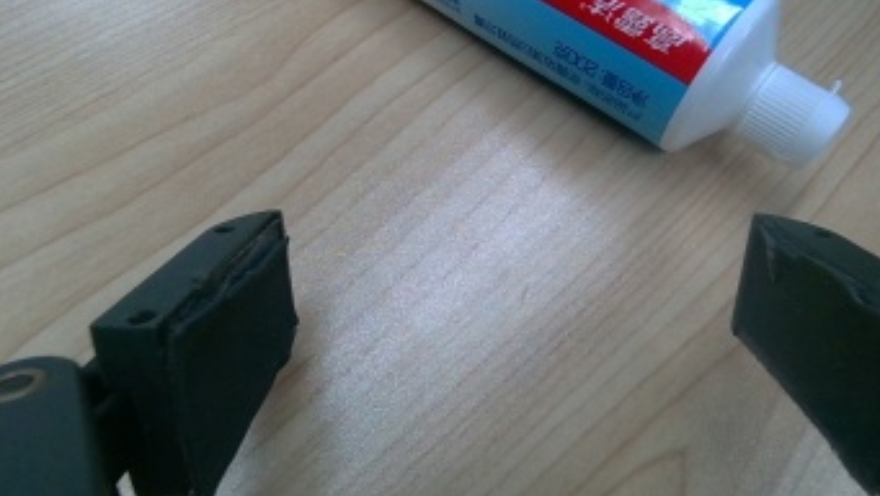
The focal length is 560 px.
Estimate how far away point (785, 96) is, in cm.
11.3
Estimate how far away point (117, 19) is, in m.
0.138
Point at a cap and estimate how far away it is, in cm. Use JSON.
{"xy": [793, 114], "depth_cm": 11.2}
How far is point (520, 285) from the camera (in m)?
0.118
